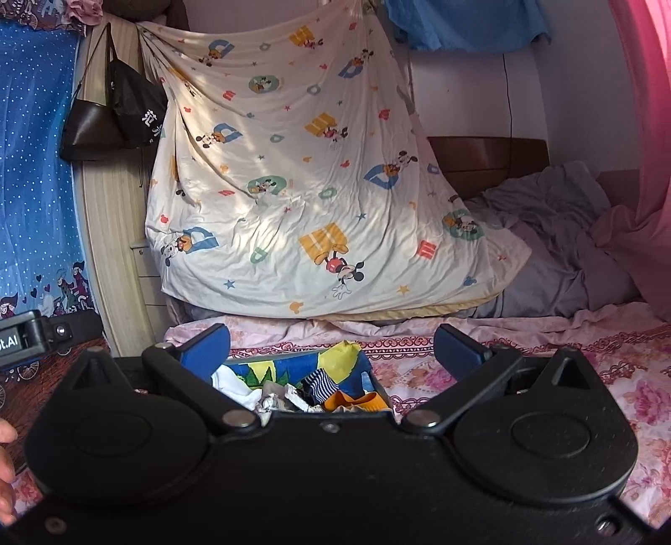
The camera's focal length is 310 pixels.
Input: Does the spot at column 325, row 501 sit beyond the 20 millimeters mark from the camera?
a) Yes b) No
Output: a
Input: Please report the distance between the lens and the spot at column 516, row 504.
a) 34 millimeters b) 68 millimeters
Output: a
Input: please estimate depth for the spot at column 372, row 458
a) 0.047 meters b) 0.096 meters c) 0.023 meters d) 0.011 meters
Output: a
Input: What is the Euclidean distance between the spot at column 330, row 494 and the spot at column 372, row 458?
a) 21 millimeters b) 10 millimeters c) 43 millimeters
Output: b
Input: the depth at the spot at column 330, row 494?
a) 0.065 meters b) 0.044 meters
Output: b
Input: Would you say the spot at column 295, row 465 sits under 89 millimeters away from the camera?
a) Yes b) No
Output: a
